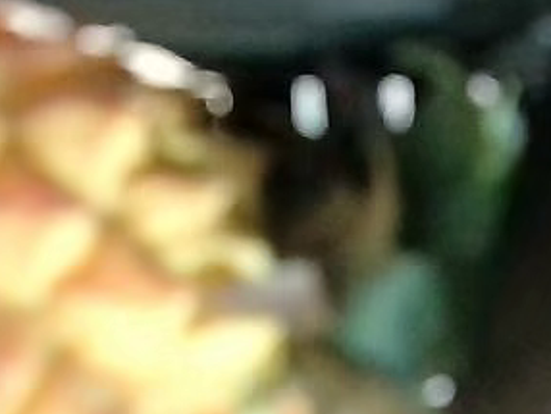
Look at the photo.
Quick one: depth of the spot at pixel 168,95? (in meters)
The spot at pixel 168,95 sits about 0.092 meters away.
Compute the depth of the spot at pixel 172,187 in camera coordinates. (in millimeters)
87 millimeters from the camera.
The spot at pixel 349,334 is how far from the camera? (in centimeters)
8.1 centimeters, roughly.
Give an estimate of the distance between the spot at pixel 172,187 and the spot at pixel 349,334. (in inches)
Roughly 1.3 inches in a straight line.
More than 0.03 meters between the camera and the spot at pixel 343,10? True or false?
true
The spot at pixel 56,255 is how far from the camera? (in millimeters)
Somewhere near 81 millimeters.
